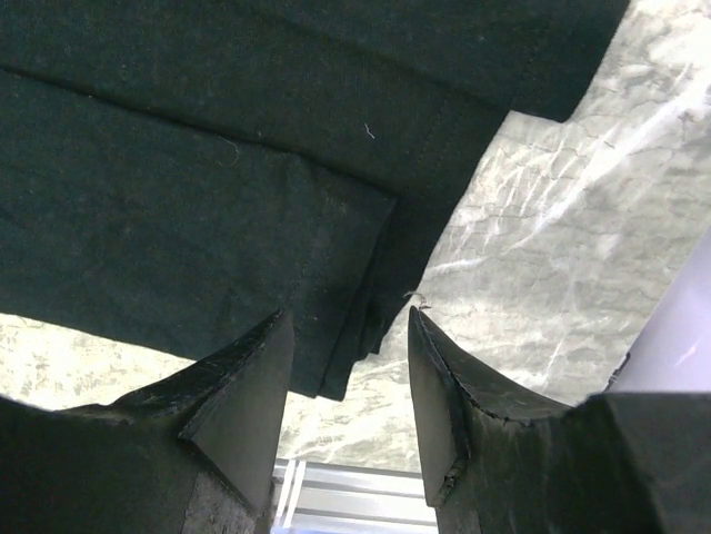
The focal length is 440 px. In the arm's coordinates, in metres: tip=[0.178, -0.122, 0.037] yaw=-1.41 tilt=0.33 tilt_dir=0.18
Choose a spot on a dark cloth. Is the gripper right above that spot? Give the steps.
Dark cloth: at (391, 95)
Where the gripper would land: (351, 287)
Gap right in the picture ≈ 0.014 m
Gap up in the picture ≈ 0.068 m
Picture right, in the arm's axes = (cos(yaw), sin(yaw)) = (cos(-1.41), sin(-1.41)) = (0.160, -0.987)
Picture up, in the arm's axes = (-sin(yaw), cos(yaw)) = (0.987, 0.160)
Move = gap right × picture right + gap up × picture up = 0.014 × (0.160, -0.987) + 0.068 × (0.987, 0.160) = (0.069, -0.003) m
Target = tip + move = (0.178, -0.122) + (0.069, -0.003) = (0.247, -0.125) m
Length of the move = √(0.069² + (-0.003)²) = 0.069 m
Lined up (within 0.02 m)? 0.069 ≥ 0.02, so no
